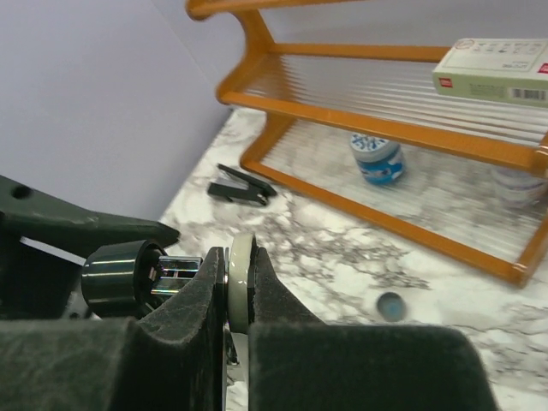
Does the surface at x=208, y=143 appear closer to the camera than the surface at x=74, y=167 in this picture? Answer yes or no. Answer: no
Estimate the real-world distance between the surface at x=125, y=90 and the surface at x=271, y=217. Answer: Estimated: 40.3 centimetres.
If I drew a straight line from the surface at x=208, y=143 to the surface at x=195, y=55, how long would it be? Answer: Around 20.5 centimetres.
